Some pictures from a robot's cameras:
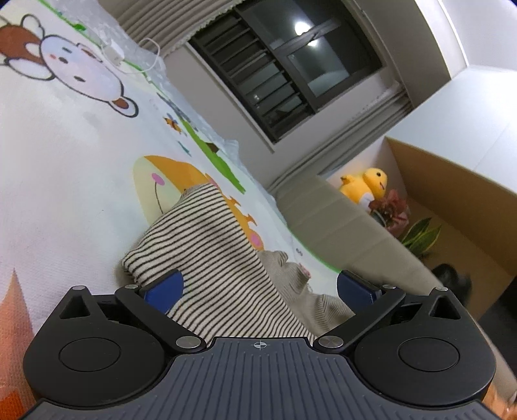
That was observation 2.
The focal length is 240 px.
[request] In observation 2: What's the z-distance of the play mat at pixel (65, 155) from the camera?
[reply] The camera is 12.8 cm from the play mat at pixel (65, 155).
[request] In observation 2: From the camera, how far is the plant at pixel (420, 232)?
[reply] Its depth is about 104.6 cm.
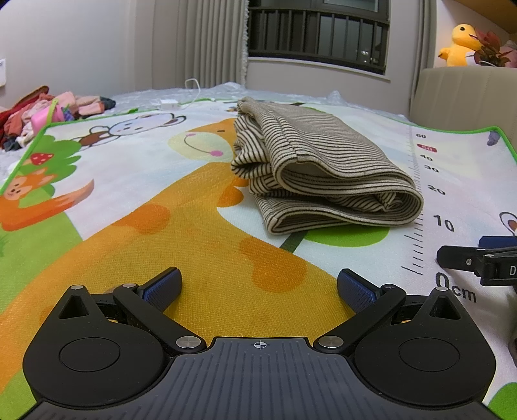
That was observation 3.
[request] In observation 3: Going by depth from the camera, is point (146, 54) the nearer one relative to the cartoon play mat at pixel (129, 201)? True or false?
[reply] False
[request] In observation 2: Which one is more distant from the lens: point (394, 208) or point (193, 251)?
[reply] It's point (394, 208).
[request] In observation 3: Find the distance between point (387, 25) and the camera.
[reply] Approximately 140.9 cm.
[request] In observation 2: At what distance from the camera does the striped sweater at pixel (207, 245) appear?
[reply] Maybe 17.2 cm.
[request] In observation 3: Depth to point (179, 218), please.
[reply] Depth: 19.8 cm.
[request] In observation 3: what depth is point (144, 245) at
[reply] Estimated at 16.8 cm.
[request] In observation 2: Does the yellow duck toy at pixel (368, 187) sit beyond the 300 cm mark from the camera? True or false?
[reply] False
